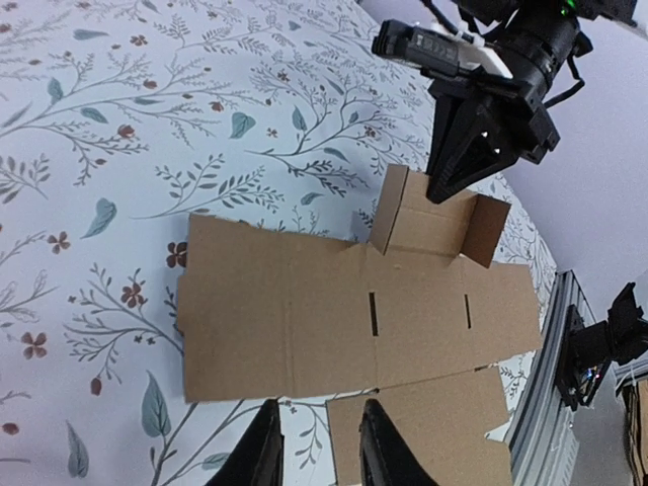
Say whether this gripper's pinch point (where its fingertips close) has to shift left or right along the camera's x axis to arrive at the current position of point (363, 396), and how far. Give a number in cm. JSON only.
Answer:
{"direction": "right", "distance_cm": 2.7}

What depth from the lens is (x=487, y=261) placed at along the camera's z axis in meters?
0.263

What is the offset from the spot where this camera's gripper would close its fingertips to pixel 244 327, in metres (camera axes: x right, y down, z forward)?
(-0.042, -0.004, 0.087)

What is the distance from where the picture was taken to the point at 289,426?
6.62 inches

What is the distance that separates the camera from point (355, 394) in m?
0.200

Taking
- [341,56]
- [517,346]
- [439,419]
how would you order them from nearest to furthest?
[439,419] < [517,346] < [341,56]

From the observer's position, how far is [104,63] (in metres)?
0.205

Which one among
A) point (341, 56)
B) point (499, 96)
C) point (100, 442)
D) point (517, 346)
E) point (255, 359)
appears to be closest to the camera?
point (100, 442)

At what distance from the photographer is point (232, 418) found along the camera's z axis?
0.509 ft

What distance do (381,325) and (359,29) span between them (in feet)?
1.614

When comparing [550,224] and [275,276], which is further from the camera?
[550,224]

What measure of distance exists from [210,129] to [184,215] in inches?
3.02

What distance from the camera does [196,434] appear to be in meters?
0.141

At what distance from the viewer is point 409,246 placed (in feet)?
0.872

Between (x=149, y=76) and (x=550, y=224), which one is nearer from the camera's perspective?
(x=149, y=76)

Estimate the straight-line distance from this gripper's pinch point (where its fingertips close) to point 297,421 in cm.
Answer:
9.4

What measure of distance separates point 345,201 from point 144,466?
0.228 m

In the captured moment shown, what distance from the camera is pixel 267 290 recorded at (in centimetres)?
19.8

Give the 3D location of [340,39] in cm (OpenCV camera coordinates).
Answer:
(2.7, -28.0, 43.4)

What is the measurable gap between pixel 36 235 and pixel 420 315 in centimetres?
25.9

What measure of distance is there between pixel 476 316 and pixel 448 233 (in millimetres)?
86

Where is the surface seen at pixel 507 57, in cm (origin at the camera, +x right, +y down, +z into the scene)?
(13.6, -13.2, 20.4)

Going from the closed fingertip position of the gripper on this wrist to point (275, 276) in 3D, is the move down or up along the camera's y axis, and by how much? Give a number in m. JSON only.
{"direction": "up", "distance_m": 0.029}

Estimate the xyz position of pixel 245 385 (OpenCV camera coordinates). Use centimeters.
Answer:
(-4.0, 7.7, 16.6)

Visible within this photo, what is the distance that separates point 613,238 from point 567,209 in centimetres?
11.4

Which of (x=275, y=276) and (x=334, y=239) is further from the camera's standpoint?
(x=334, y=239)

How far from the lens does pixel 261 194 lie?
232 millimetres
